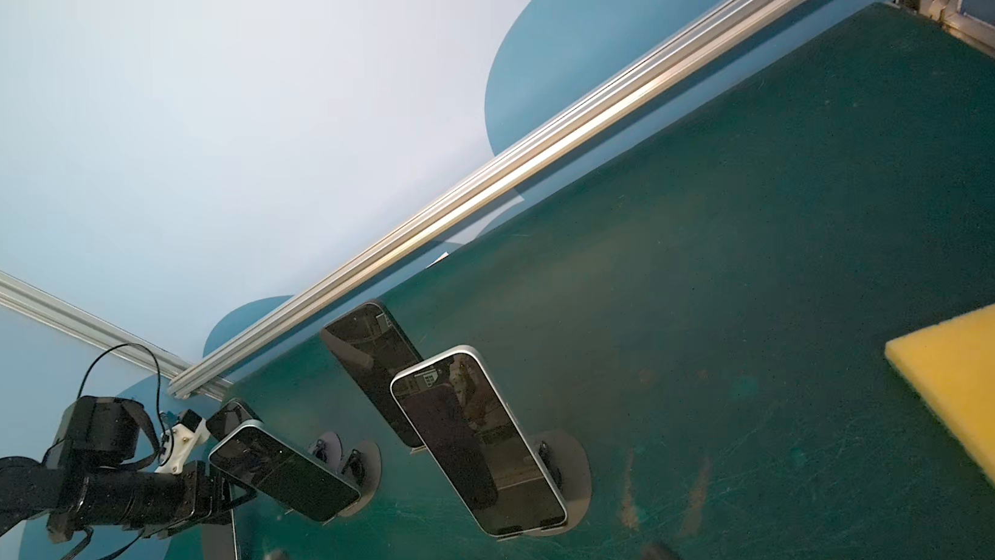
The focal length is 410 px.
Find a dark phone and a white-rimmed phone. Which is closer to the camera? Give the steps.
Dark phone: at (364, 338), depth ≈ 35.4 cm
White-rimmed phone: at (445, 391), depth ≈ 27.1 cm
Depths: 27.1 < 35.4
Closer: white-rimmed phone
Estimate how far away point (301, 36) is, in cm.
43.2
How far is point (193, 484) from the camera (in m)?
0.454
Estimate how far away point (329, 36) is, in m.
0.431
